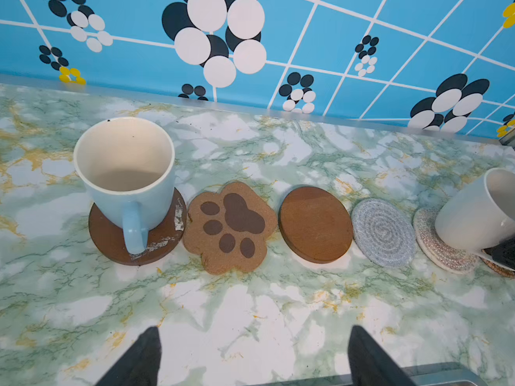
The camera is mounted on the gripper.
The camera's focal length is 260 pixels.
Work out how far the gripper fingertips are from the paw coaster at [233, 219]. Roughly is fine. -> Distance is 0.26 metres.
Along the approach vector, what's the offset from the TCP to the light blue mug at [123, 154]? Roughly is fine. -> Approx. 0.21 metres.
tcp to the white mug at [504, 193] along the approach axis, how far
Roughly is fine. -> 0.26 metres from the fingertips.
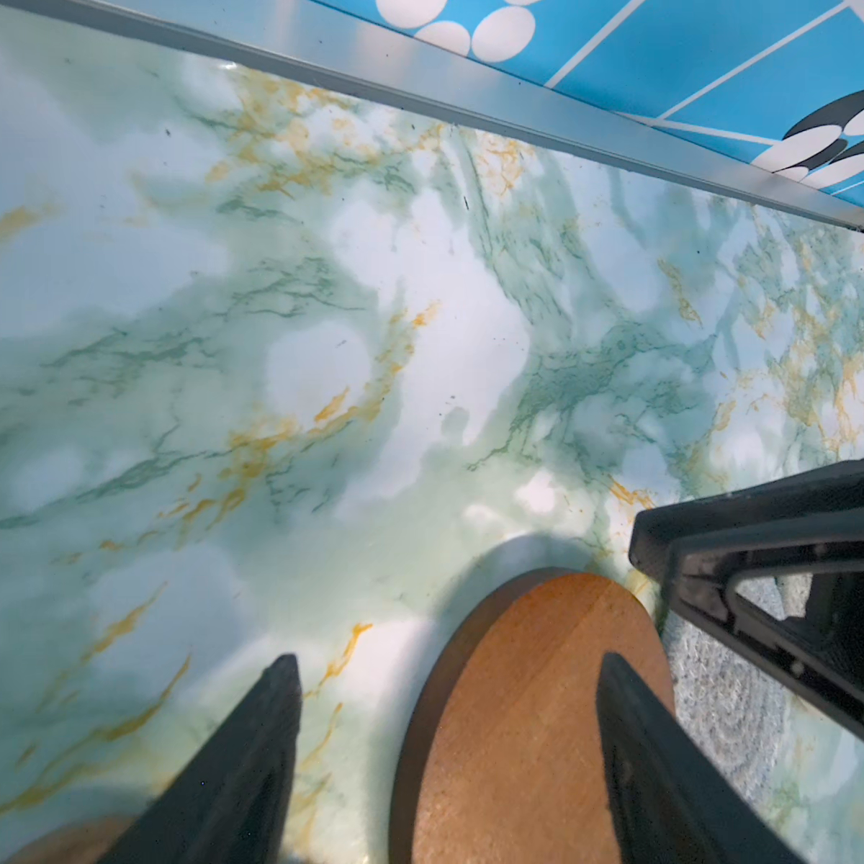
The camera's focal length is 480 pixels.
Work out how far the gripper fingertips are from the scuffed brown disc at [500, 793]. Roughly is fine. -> Distance is 0.06 metres.
